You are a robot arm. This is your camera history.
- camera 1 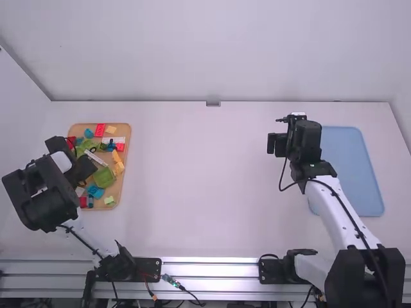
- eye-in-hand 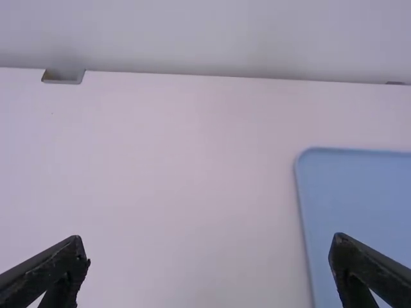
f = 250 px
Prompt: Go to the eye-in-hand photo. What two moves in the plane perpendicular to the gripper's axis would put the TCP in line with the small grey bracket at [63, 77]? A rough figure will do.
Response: left 0.24 m, up 0.01 m

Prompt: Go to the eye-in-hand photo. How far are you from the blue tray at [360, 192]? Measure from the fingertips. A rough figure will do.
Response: approximately 0.31 m

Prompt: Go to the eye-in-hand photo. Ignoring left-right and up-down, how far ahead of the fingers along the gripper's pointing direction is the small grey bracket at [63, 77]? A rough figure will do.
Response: approximately 0.36 m

